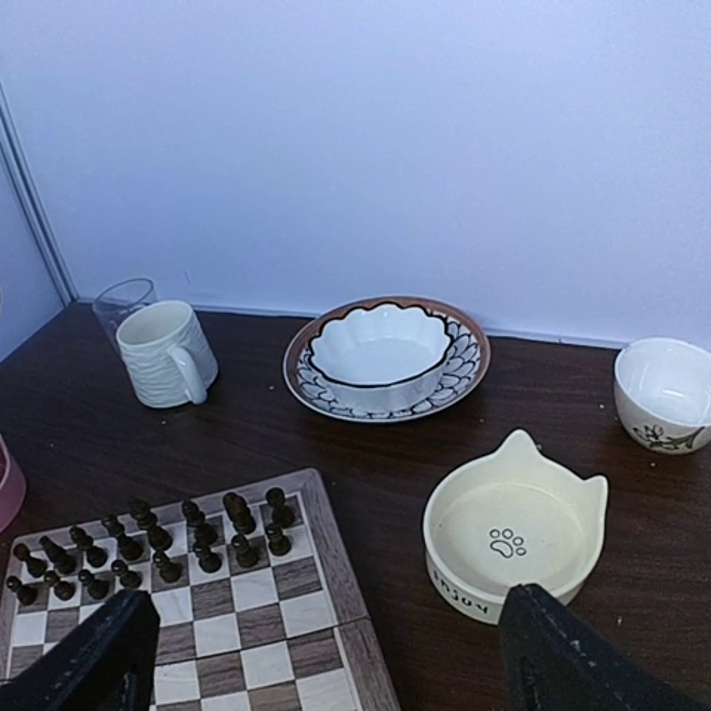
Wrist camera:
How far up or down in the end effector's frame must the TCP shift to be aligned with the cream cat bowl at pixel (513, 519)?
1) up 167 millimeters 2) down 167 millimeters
2)
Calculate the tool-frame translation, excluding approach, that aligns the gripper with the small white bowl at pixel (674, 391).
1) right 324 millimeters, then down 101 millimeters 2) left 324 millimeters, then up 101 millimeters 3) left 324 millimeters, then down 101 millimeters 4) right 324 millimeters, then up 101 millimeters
1)
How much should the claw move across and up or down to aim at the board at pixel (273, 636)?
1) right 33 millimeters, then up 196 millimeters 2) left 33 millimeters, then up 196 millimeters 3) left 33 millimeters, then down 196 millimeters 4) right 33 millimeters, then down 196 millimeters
3)
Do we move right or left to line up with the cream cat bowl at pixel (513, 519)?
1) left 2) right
2)
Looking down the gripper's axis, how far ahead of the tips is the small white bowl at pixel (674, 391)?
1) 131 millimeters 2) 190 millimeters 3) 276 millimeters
3)
